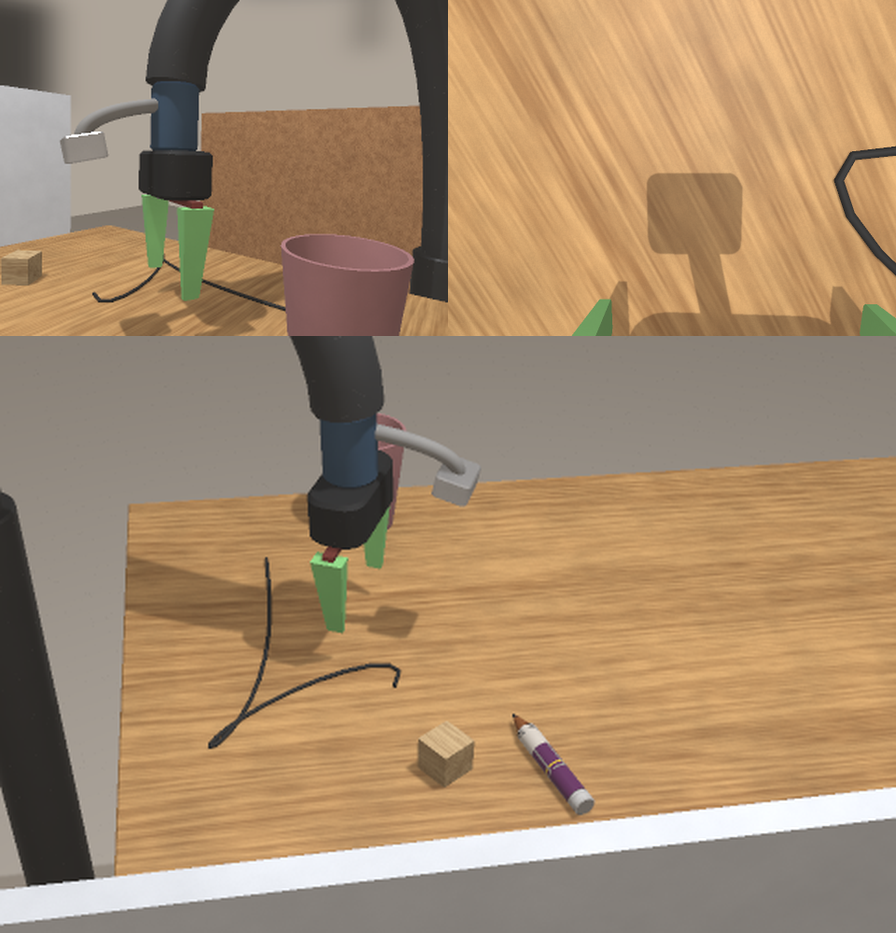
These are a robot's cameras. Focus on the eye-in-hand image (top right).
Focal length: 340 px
[request] I want to know how far the spot at pixel (675, 29) is from the camera. Reply in plain English.
[reply] 15 centimeters, roughly.
[request] Determine the distance from the spot at pixel (697, 124) to the spot at pixel (487, 183). Reply in plain English.
[reply] My estimate is 11 centimeters.
[request] Work out how far the spot at pixel (697, 124) is from the camera's viewpoint. Reply in plain English.
[reply] I'd say 16 centimeters.
[request] Less than 40 centimeters from the camera: is that where the spot at pixel (487, 183) is? (yes/no)
[reply] yes
[request] Checking: how far is the spot at pixel (869, 236) from my camera right now? Reply in plain English.
[reply] Roughly 16 centimeters from the viewpoint.
[request] Compute the depth of the spot at pixel (673, 248) in camera coordinates. Reply in plain English.
[reply] It's roughly 17 centimeters from the lens.
[request] How far away does the spot at pixel (683, 318) sit from the point where this was shot? Reply in plain English.
[reply] Close to 18 centimeters.
[request] The spot at pixel (673, 248) is how far from the spot at pixel (869, 236)? Reply in plain English.
[reply] Approximately 10 centimeters.
